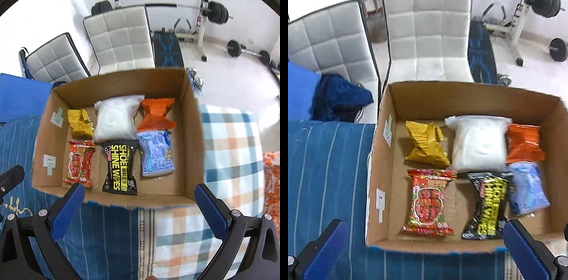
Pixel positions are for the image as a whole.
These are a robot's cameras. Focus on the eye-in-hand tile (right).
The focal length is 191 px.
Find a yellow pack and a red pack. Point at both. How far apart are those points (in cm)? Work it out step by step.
Yellow pack: pixel (426, 144), depth ≈ 30.6 cm
Red pack: pixel (428, 202), depth ≈ 29.8 cm
Difference in the image plane ≈ 9.2 cm
Depth difference = 30.6 − 29.8 = 0.8 cm
Straight-line distance = √(difference in the image plane² + depth difference²) = √(9.2² + 0.8²) = 9.2 cm
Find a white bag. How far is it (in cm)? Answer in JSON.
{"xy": [478, 143], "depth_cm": 30.7}
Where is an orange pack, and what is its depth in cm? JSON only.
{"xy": [524, 143], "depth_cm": 30.6}
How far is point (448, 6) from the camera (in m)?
0.610
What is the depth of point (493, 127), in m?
0.314
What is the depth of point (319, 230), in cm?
30.8
